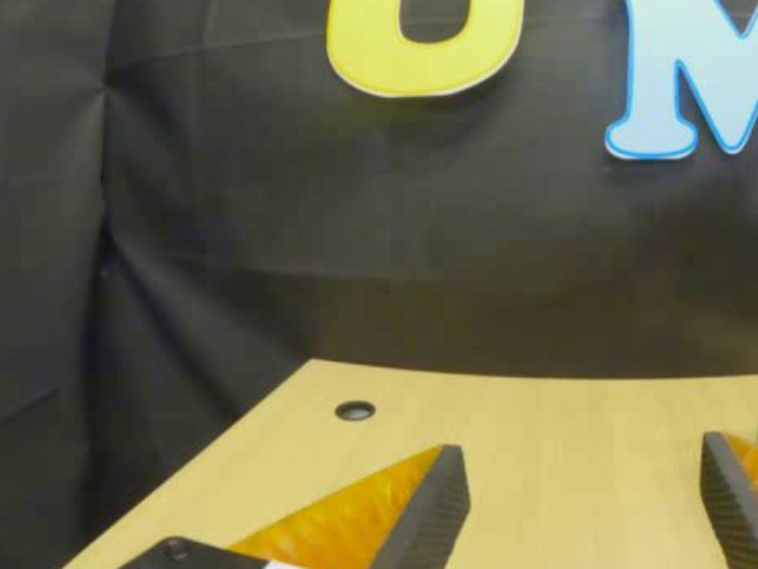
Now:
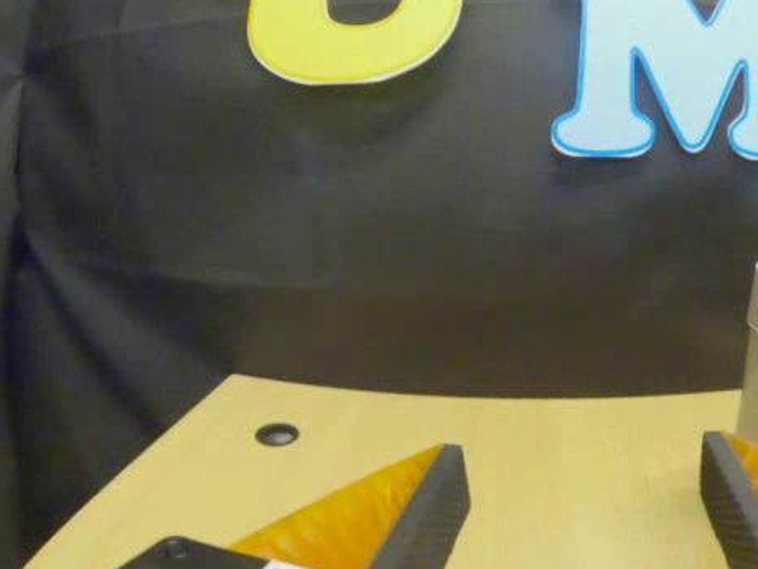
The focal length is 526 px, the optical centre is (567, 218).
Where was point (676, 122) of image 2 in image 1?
[716, 127]
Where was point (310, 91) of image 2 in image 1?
[387, 102]
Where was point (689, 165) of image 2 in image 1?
[729, 165]
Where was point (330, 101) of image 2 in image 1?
[403, 110]
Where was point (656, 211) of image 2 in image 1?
[701, 207]
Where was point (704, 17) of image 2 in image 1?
[740, 30]
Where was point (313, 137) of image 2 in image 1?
[391, 143]
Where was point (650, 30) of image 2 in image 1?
[691, 43]
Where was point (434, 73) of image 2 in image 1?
[498, 85]
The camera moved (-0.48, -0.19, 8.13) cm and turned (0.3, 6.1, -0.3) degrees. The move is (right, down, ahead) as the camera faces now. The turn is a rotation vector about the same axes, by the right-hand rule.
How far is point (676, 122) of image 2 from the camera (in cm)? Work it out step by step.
In image 1: (716, 127)
Lens distortion: too large to triangulate
Depth ~ 65.7 cm
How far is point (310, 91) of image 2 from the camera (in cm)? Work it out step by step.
In image 1: (387, 102)
Lens distortion: too large to triangulate
Depth ~ 61.5 cm
